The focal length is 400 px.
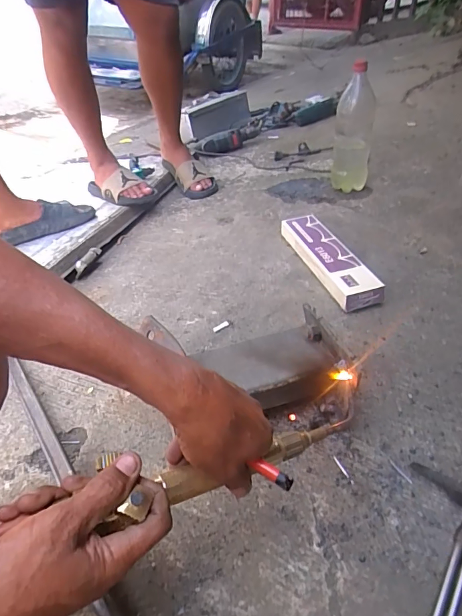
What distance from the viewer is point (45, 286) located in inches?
10.43

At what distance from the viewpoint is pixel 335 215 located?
103.0 cm

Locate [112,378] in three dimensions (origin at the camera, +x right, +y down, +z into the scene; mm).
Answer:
(-83, 49, 279)

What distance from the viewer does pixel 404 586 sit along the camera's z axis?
1.412ft

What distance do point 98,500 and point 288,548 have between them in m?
0.284

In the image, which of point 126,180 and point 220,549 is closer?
point 220,549

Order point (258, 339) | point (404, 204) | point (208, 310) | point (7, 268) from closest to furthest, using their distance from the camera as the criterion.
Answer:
point (7, 268), point (258, 339), point (208, 310), point (404, 204)

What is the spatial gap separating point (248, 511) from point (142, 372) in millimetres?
317

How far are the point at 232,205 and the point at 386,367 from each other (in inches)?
27.78

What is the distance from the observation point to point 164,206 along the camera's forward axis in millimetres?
1252

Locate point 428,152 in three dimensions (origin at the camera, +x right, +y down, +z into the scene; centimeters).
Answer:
(60.6, -47.5, 122.9)

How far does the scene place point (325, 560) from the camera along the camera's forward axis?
1.480ft

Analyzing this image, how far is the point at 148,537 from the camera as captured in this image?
0.291 meters

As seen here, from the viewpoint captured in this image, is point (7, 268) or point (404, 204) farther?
point (404, 204)

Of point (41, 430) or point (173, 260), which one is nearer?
point (41, 430)

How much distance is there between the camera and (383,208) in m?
1.038

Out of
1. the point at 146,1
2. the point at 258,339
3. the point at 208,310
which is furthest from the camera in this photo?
the point at 146,1

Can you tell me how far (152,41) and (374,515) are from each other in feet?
3.731

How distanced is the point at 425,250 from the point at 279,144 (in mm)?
870

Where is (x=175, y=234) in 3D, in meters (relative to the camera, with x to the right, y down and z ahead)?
(-0.152, -0.199, 1.091)

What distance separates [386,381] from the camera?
632 millimetres

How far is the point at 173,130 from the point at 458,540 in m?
1.230

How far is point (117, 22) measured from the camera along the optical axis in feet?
7.806
